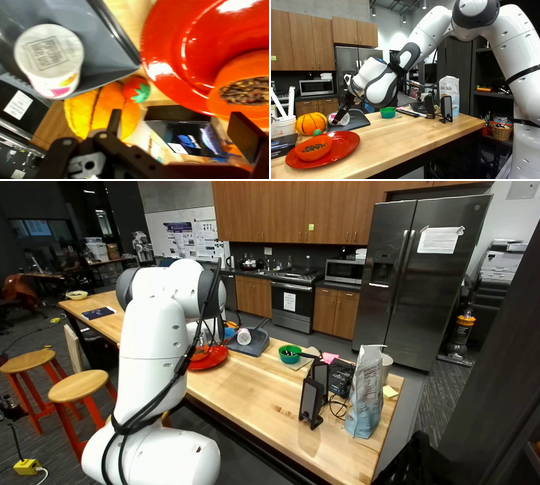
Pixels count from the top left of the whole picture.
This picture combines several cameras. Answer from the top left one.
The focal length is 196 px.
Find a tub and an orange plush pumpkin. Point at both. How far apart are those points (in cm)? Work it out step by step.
Tub: pixel (48, 52), depth ≈ 24.6 cm
Orange plush pumpkin: pixel (107, 106), depth ≈ 31.4 cm
Difference across the image ≈ 9.6 cm
Depth difference = 31.4 − 24.6 = 6.8 cm
Total distance = √(difference across the image² + depth difference²) = √(9.6² + 6.8²) = 11.8 cm
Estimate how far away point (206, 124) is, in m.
0.34
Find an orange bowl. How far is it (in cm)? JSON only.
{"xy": [257, 64], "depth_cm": 20.6}
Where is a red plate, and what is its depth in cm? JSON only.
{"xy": [171, 34], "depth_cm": 22.3}
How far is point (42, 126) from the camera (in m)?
2.22
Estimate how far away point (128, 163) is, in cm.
8.7
